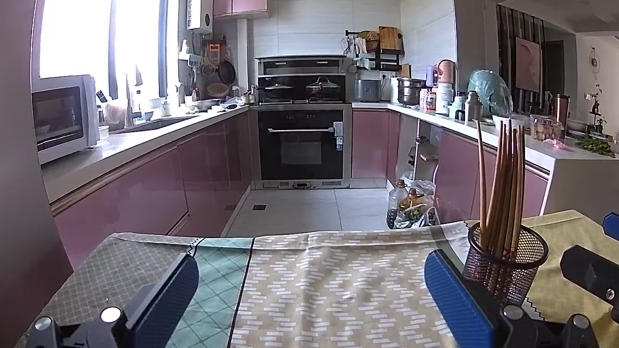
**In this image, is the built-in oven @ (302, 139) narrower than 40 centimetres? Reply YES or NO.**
NO

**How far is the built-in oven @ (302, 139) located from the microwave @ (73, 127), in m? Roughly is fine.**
roughly 1.98 metres

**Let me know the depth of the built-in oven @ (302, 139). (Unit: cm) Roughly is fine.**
roughly 249 centimetres

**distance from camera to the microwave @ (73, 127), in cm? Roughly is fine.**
roughly 64 centimetres

